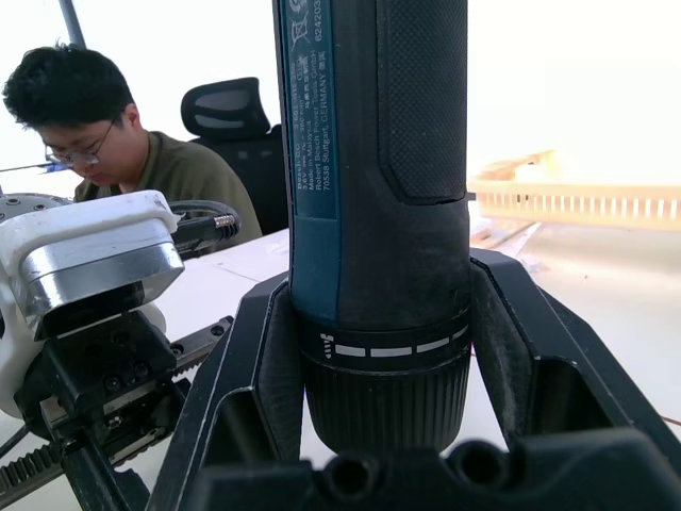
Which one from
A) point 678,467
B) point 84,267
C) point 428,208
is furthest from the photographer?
point 84,267

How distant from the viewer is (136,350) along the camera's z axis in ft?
0.453

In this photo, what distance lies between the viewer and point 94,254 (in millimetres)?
109

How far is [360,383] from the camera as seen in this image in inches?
3.21

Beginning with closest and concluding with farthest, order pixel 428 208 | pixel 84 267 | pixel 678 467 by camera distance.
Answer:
pixel 678 467 < pixel 428 208 < pixel 84 267

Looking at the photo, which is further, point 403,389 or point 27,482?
point 27,482

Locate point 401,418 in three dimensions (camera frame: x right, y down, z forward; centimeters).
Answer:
(1.3, 3.3, 8.4)

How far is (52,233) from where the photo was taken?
4.14 inches

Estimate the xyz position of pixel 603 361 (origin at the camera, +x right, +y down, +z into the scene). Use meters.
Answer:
(0.039, 0.016, 0.061)

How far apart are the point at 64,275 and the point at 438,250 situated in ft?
0.306

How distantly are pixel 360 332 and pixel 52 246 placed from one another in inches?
3.32

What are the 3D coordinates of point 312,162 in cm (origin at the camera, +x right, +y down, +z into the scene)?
(-0.5, -1.7, 7.5)

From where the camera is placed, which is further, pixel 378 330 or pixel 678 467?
pixel 378 330

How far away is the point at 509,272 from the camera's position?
79 mm

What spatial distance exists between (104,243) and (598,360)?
0.115 metres

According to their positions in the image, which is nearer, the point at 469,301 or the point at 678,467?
the point at 678,467

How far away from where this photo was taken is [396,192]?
0.072 meters

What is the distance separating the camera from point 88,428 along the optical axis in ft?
0.426

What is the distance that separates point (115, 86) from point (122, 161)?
16.0cm

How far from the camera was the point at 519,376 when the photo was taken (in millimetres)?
64

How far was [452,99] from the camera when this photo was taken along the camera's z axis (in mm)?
72

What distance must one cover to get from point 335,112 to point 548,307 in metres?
0.048

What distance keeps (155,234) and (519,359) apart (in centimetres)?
9.9
